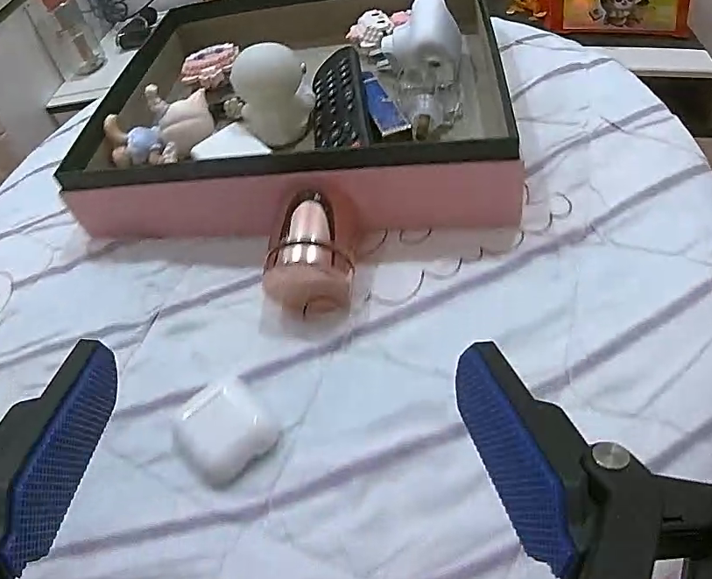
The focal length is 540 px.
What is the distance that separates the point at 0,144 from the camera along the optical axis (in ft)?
3.256

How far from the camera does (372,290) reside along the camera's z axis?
286mm

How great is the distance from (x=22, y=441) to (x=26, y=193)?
39.3 cm

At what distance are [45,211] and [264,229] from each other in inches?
7.73

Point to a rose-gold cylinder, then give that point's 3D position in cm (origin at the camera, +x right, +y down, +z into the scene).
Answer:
(309, 258), at (-2.2, -1.5, 26.0)

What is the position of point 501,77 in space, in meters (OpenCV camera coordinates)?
(0.087, -0.119, 0.287)

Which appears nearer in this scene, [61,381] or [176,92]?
[61,381]

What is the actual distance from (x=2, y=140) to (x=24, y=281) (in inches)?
35.93

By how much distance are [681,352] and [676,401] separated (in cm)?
2.6

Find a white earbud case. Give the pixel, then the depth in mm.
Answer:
[226, 429], 232 mm

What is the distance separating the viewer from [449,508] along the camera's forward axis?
8.31 inches

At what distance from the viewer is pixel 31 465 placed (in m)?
0.073

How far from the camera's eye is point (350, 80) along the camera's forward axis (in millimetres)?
348

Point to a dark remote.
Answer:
[338,101]

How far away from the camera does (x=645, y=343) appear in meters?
0.237

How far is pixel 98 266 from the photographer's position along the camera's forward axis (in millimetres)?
328

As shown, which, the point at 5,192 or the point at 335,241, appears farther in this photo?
the point at 5,192

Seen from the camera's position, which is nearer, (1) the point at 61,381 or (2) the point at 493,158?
(1) the point at 61,381

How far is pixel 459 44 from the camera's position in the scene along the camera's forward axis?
0.367 meters

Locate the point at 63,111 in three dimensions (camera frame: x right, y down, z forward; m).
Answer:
(-0.688, -0.408, 1.092)
